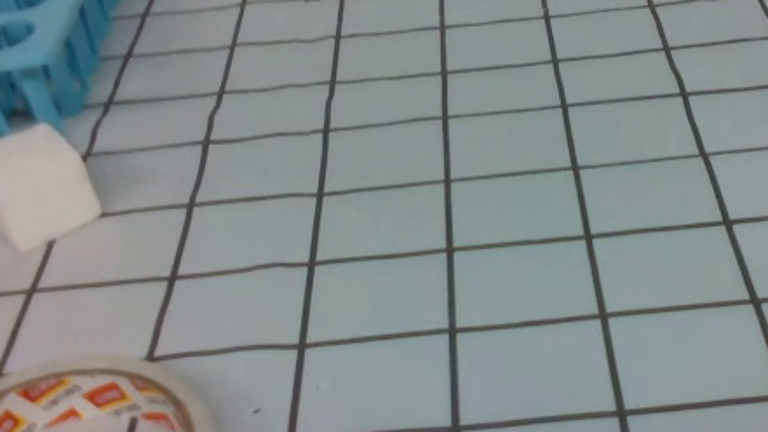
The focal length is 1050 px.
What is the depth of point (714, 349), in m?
0.292
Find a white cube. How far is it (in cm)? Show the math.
Location: (30, 182)
Opposite edges: (10, 137), (57, 238)
Span in pixels = sqrt((57 - 10)**2 + (238 - 137)**2) = 111 px
True span ~ 3.5 cm
Depth = focal length * true span / span in pixels = 1050 * 3.5 / 111 = 33.1 cm
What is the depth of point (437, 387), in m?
0.288
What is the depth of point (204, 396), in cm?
29.0
